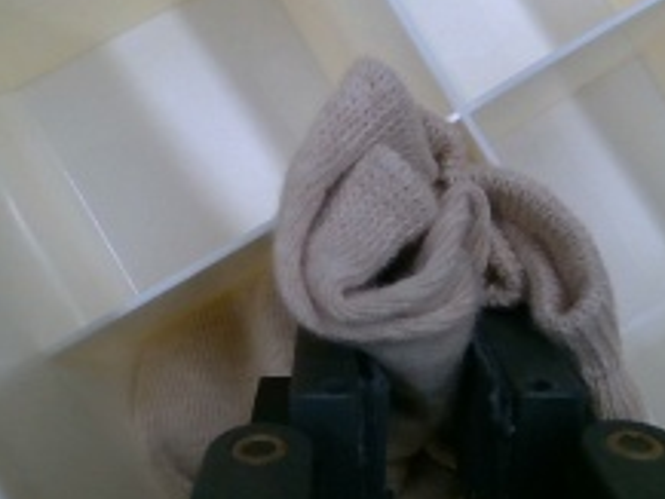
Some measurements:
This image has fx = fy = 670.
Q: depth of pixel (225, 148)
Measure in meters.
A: The camera is 0.137 m from pixel (225, 148).
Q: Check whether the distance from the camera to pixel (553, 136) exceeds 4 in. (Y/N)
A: Y
